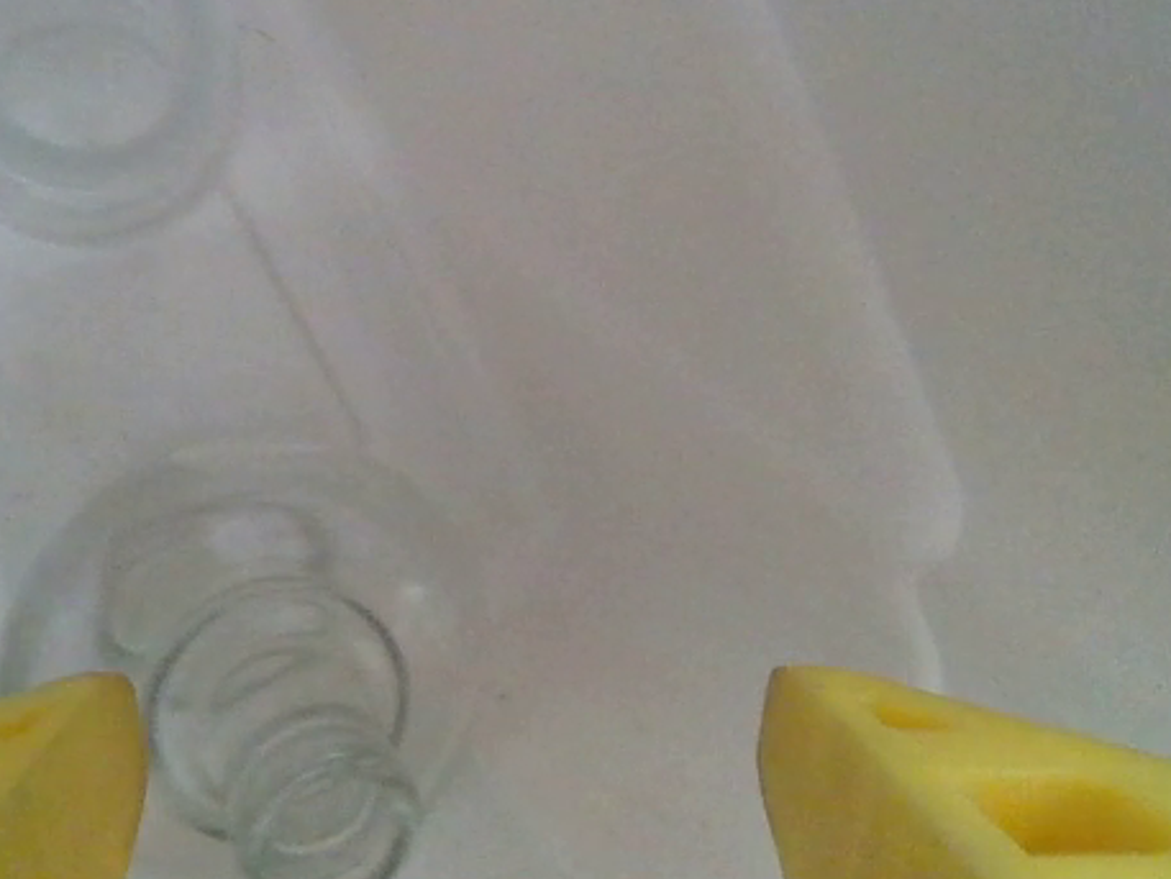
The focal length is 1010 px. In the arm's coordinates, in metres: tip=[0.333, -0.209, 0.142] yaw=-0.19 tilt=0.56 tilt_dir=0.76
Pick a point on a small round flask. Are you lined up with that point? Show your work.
Small round flask: at (278, 723)
Where the gripper would land: (242, 509)
Error right in the image ≈ 0.007 m
Error up in the image ≈ -0.047 m
Image right, in the arm's axes = (cos(yaw), sin(yaw)) = (cos(-0.19), sin(-0.19)) = (0.982, -0.189)
Image up, in the arm's axes = (-sin(yaw), cos(yaw)) = (0.189, 0.982)
Move = error right × image right + error up × image up = 0.007 × (0.982, -0.189) + (-0.047) × (0.189, 0.982) = (-0.002, -0.047) m
Target = tip + move = (0.333, -0.209) + (-0.002, -0.047) = (0.331, -0.256) m
Distance to move = √((-0.002)² + (-0.047)²) = 0.047 m
Lined up (within 0.02 m)? 0.047 ≥ 0.02, so no
